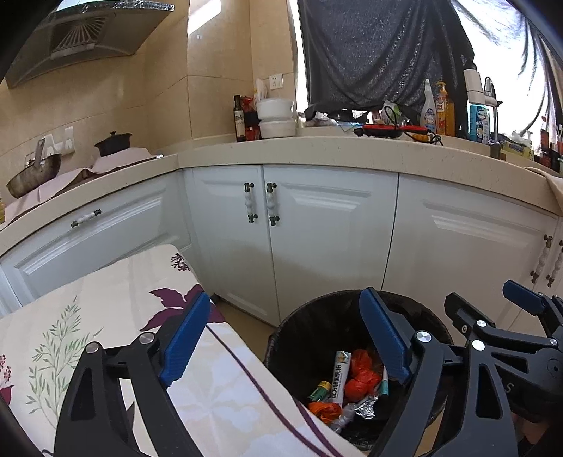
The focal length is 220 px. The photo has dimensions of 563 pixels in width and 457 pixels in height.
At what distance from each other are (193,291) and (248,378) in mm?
157

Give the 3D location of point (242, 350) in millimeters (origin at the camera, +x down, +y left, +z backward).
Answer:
(120, 39, -186)

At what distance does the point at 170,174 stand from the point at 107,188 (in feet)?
0.845

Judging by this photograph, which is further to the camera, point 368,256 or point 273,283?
point 273,283

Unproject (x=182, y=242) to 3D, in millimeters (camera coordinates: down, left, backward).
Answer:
(54, 409, -824)

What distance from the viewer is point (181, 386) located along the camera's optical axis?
14.3cm

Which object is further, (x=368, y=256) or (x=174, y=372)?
(x=368, y=256)

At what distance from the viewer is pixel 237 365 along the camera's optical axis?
170 millimetres

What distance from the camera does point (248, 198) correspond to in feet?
1.923

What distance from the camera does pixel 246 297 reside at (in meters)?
0.849

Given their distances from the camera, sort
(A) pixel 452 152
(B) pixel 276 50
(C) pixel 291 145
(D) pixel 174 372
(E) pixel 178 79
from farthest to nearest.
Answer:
(B) pixel 276 50, (E) pixel 178 79, (C) pixel 291 145, (A) pixel 452 152, (D) pixel 174 372

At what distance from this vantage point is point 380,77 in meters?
0.746

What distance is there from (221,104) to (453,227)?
1036 mm

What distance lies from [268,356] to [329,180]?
0.369 metres

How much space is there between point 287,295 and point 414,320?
0.466 m

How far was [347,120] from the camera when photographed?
85.1cm

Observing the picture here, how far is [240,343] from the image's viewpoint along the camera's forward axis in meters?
0.194

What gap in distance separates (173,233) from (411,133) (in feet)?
3.065

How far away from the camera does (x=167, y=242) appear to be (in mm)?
761

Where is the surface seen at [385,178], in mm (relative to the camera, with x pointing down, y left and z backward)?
(-102, -208, -389)

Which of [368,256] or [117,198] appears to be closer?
[368,256]

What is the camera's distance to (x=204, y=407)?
126 mm

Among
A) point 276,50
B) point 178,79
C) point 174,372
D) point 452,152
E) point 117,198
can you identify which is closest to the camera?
point 174,372
